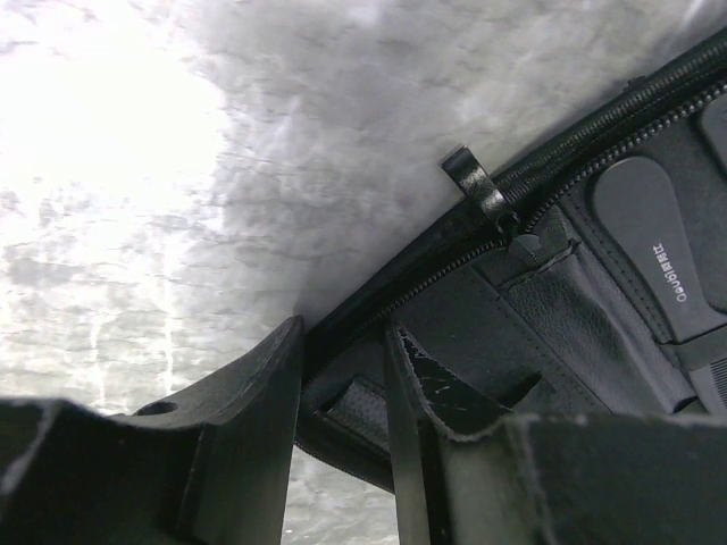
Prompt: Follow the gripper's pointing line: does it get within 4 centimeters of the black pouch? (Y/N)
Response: N

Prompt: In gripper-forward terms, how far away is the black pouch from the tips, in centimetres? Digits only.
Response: 1.1

